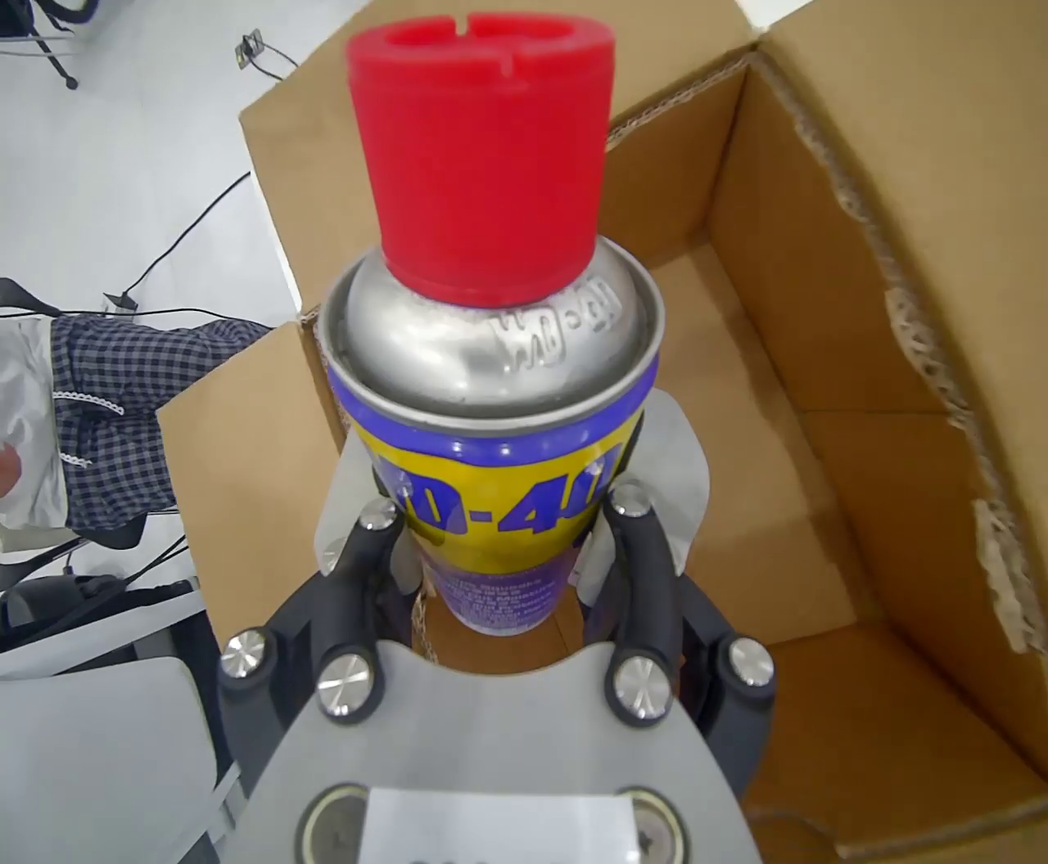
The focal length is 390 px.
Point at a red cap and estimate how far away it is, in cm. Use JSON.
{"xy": [479, 155], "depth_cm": 4.6}
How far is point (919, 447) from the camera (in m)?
0.137
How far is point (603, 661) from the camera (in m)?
0.060
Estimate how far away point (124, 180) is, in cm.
139.1
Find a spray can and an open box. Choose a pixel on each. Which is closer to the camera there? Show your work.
Spray can: pixel (493, 344), depth ≈ 6.1 cm
Open box: pixel (819, 285), depth ≈ 16.0 cm
Comparison: 6.1 < 16.0
Answer: spray can
